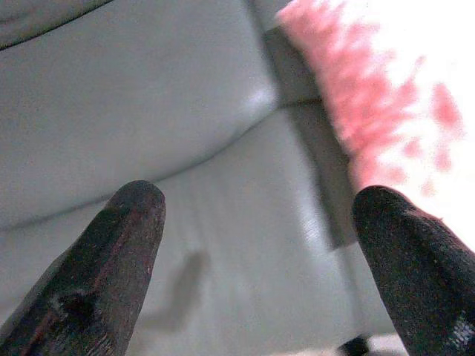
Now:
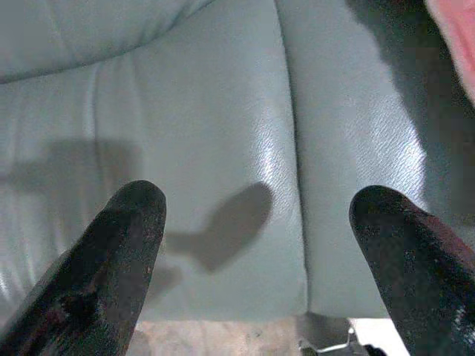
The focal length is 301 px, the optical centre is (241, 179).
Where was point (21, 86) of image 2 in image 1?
hidden
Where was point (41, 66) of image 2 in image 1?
[150, 177]
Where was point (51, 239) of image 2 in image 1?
[167, 287]
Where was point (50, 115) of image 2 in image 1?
hidden
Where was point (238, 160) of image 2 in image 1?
[286, 214]
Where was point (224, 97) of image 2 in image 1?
[271, 179]
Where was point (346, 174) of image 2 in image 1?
hidden
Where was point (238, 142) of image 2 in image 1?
[284, 204]
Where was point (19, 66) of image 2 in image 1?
[137, 179]
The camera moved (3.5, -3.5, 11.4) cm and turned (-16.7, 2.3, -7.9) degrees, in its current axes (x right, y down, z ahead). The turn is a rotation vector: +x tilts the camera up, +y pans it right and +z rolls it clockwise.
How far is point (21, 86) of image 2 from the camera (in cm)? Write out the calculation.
Match in image 1: hidden, so can't triangulate
Estimated depth ≈ 22.2 cm
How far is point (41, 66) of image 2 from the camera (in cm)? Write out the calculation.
Match in image 1: (150, 177)
Lens distortion: small
With the camera's turn undone = (150, 177) rotated by (16.7, -2.3, 7.9) degrees = (139, 72)
Disparity in x = 139 - 41 = 98 px
Pixels from centre = 139 - 241 = -102 px
Depth = (focal length × move right - pixels from centre × move ahead) / disparity = (301 × 3.5 - (-102) × 11.4) / 98 = (1053.5 - (-1162.8)) / 98 = 2216.3 / 98 = 22.6 cm
